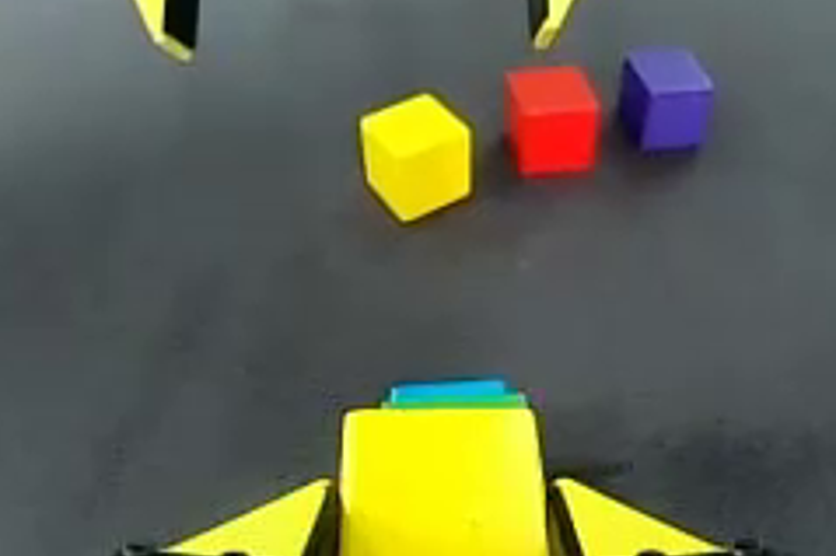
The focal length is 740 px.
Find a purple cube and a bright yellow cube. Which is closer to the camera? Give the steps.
Purple cube: pixel (662, 82), depth ≈ 28.9 cm
Bright yellow cube: pixel (442, 494), depth ≈ 10.2 cm
Depths: 10.2 < 28.9
Answer: bright yellow cube
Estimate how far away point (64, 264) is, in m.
0.256
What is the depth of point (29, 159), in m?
0.305
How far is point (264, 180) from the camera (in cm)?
28.9
